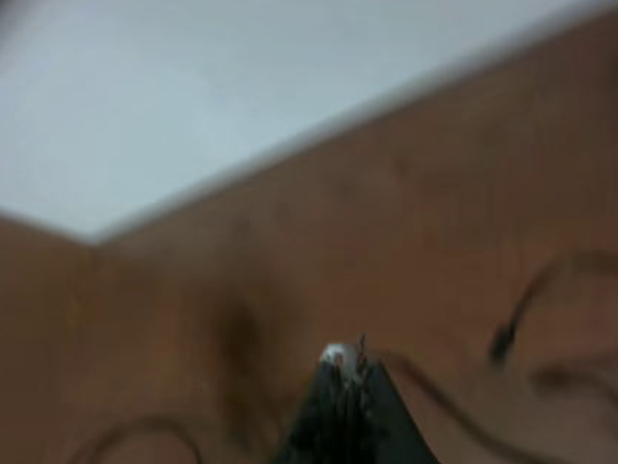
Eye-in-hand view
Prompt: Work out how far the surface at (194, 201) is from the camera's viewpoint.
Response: Roughly 87.1 centimetres from the viewpoint.

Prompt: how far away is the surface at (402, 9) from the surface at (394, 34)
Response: Straight line: 3.4 centimetres.

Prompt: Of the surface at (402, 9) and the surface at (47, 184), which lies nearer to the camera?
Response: Pretty sure it's the surface at (402, 9).

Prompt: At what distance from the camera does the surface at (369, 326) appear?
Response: Looks like 53.6 centimetres.

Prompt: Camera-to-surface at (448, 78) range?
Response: Depth: 57.1 centimetres.

